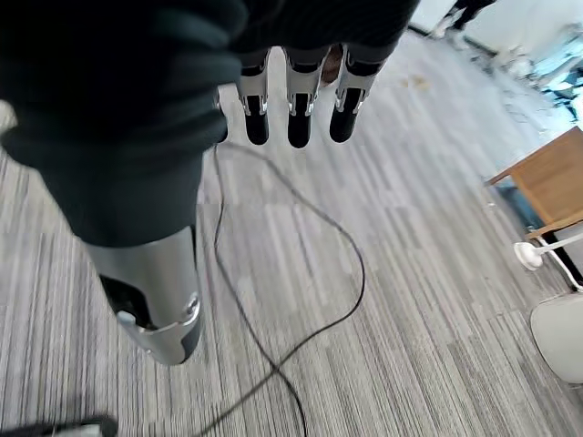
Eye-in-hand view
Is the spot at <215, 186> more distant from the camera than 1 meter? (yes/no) No
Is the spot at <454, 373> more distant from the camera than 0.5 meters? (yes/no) Yes
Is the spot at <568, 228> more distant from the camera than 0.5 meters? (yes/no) Yes
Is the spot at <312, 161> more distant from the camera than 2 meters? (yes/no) No
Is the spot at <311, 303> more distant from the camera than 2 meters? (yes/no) No
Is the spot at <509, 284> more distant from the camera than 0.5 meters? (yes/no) Yes
